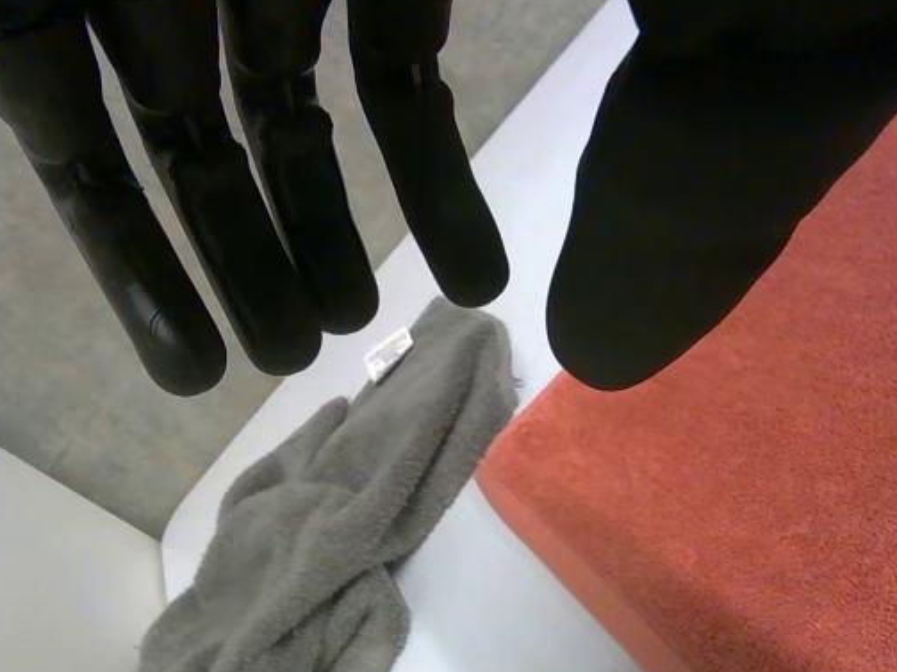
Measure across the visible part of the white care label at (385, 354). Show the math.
Physical span ~ 4.8 cm
Edges: (367, 373), (409, 332)
Apparent span = sqrt((409 - 367)**2 + (373 - 332)**2) = 59 px
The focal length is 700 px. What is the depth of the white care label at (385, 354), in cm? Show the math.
Depth = focal length * physical span / apparent span = 700 * 4.8 / 59 = 56.9 cm
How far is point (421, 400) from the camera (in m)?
0.46
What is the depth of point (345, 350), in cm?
71.5
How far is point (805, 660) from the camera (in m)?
0.24
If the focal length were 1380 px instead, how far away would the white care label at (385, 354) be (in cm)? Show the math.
Depth = focal length * physical span / apparent span = 1380 * 4.8 / 59 = 112.3 cm
